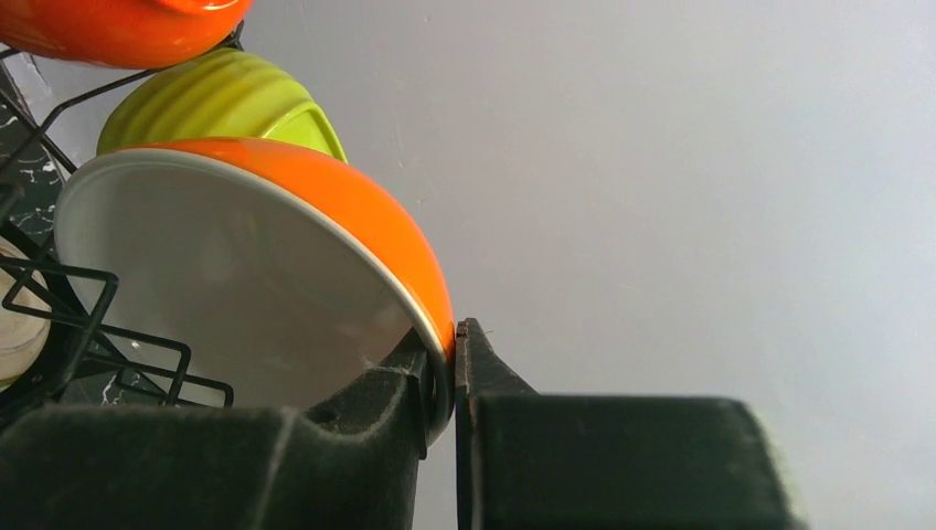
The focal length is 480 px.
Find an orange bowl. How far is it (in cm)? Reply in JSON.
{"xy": [267, 256], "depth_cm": 16.2}
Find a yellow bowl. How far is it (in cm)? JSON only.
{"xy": [225, 94], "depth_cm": 18.8}
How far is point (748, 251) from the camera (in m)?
0.512
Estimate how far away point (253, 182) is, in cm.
10.5
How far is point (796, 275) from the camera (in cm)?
52.1
